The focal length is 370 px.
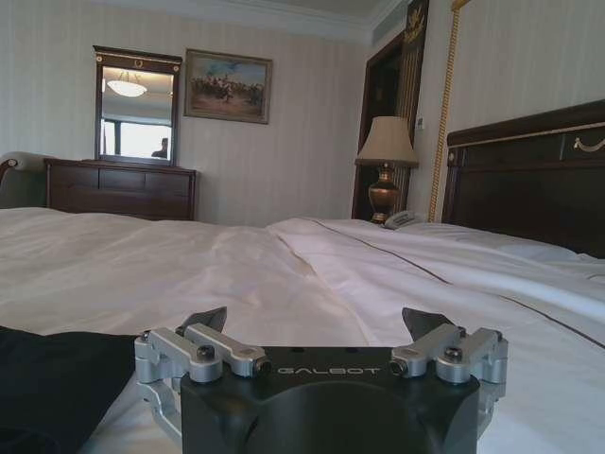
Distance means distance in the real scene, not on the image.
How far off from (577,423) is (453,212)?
193.9 centimetres

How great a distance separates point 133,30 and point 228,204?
1.79 metres

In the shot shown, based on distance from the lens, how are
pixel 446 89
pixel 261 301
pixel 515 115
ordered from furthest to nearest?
pixel 446 89 > pixel 515 115 > pixel 261 301

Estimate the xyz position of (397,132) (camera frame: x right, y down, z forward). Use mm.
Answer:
(653, -641, 2440)

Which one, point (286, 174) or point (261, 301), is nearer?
point (261, 301)

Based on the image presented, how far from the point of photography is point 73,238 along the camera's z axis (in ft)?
3.28

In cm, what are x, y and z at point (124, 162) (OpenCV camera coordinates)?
(-159.8, -62.2, 338.3)

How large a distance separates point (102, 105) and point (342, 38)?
238.4 cm

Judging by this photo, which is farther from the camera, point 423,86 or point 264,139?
point 264,139

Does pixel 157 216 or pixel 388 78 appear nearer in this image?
pixel 157 216

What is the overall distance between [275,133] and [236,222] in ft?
3.18

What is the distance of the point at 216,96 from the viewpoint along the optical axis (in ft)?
11.60

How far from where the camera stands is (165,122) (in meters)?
3.47

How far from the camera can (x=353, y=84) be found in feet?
12.38

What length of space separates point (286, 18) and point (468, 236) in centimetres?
305.7

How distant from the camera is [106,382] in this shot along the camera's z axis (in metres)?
0.36

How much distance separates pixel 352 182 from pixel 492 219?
2200 mm

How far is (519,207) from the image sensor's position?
63.80 inches

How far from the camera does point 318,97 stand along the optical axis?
12.214ft

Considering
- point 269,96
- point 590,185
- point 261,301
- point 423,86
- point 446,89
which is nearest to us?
point 261,301

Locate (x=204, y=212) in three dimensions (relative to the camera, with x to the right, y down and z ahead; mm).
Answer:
(-927, -174, 3668)

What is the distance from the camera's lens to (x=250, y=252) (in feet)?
3.33

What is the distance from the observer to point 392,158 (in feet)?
7.89
